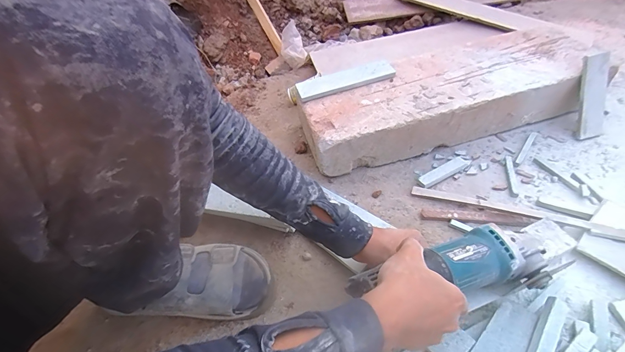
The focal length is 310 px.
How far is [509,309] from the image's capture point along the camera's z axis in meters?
0.399

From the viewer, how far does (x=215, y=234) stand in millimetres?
554

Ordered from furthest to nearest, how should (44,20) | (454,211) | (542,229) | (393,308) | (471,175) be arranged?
(471,175) → (454,211) → (542,229) → (393,308) → (44,20)

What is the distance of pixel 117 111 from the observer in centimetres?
14.1

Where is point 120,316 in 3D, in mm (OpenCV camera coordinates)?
(-292, 213, 471)

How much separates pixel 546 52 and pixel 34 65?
2.681 ft

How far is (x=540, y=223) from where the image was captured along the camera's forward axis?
1.523ft

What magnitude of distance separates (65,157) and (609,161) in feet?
2.592

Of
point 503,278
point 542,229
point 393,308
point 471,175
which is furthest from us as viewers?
point 471,175

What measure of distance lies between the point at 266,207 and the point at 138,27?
0.269 meters

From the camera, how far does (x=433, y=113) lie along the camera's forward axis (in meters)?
0.557

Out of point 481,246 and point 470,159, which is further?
point 470,159

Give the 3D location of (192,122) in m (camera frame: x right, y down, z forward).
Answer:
(-0.070, -0.031, 0.181)

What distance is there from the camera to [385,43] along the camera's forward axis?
3.032 ft

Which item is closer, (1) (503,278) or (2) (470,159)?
(1) (503,278)

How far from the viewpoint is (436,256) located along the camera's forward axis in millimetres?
345

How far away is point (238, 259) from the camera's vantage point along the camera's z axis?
18.42 inches

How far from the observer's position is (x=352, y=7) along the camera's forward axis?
1.015m

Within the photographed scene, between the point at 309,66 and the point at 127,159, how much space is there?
2.597 feet

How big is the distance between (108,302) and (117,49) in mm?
319

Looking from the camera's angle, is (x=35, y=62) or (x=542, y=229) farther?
(x=542, y=229)

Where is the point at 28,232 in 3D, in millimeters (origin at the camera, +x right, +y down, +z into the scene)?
(-150, 30, 163)

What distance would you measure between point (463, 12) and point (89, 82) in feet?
3.527
